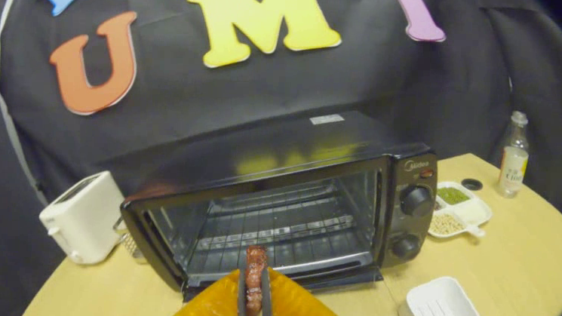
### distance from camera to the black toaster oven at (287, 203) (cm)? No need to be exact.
44 cm

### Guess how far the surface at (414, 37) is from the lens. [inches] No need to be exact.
22 in

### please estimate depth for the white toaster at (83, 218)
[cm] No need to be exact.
35 cm

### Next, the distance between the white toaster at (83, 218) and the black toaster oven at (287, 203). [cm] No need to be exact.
42 cm

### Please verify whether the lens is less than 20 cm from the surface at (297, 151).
no

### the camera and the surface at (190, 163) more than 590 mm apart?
no

